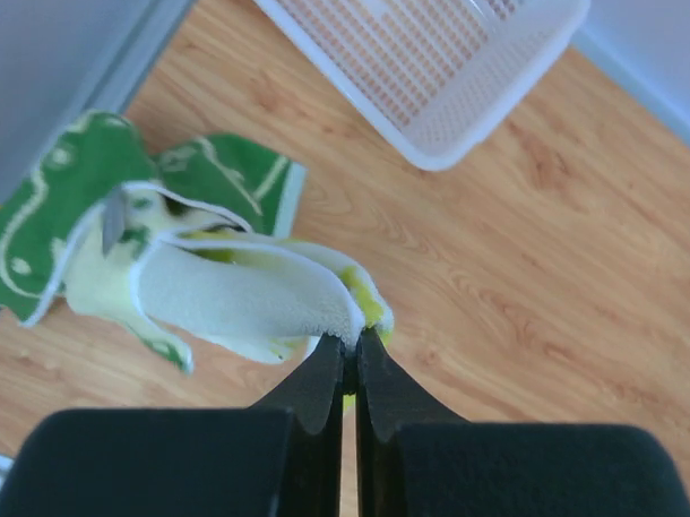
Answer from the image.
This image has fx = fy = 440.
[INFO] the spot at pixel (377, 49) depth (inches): 20
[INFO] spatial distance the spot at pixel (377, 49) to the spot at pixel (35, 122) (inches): 14
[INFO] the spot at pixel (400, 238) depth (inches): 20
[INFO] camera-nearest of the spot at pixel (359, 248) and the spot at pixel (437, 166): spot at pixel (437, 166)
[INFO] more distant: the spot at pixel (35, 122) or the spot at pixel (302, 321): spot at pixel (35, 122)
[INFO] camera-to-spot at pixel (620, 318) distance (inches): 23
